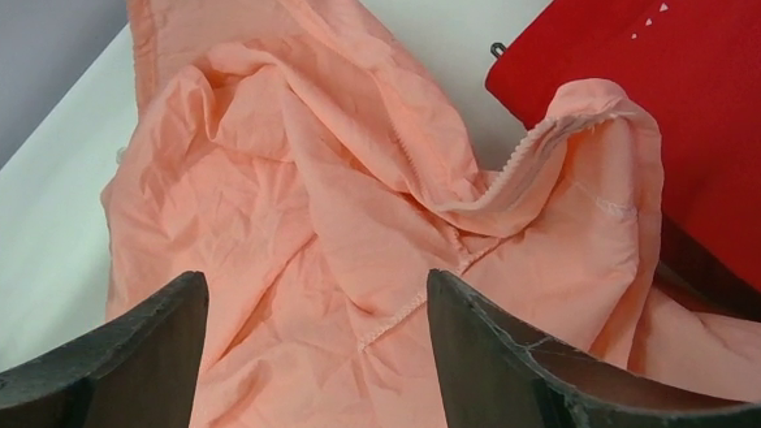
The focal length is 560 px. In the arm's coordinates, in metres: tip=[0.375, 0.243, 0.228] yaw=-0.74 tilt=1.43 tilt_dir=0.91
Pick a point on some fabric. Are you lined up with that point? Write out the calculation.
Fabric: pixel (716, 17)
Where the gripper would land if it went straight down: (496, 416)
Offset right in the picture ≈ 0.138 m
Offset up in the picture ≈ 0.131 m
Picture right, in the arm's axes = (cos(yaw), sin(yaw)) = (cos(-0.74), sin(-0.74)) = (0.738, -0.674)
Picture up, in the arm's axes = (-sin(yaw), cos(yaw)) = (0.674, 0.738)
Move = offset right × picture right + offset up × picture up = 0.138 × (0.738, -0.674) + 0.131 × (0.674, 0.738) = (0.190, 0.004) m
Goal = tip + move = (0.375, 0.243) + (0.190, 0.004) = (0.565, 0.247) m
Distance to move = √(0.190² + 0.004²) = 0.190 m
Lined up (within 0.02 m)? 0.190 ≥ 0.02, so no
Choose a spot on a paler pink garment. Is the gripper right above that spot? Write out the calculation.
Paler pink garment: pixel (325, 241)
Where the gripper would land if it went straight down: (496, 416)
Offset right in the picture ≈ -0.065 m
Offset up in the picture ≈ 0.088 m
Picture right, in the arm's axes = (cos(yaw), sin(yaw)) = (cos(-0.74), sin(-0.74)) = (0.738, -0.674)
Picture up, in the arm's axes = (-sin(yaw), cos(yaw)) = (0.674, 0.738)
Move = offset right × picture right + offset up × picture up = -0.065 × (0.738, -0.674) + 0.088 × (0.674, 0.738) = (0.011, 0.109) m
Goal = tip + move = (0.375, 0.243) + (0.011, 0.109) = (0.386, 0.352) m
Distance to move = √(0.011² + 0.109²) = 0.110 m
Lined up (within 0.02 m)? 0.110 ≥ 0.02, so no
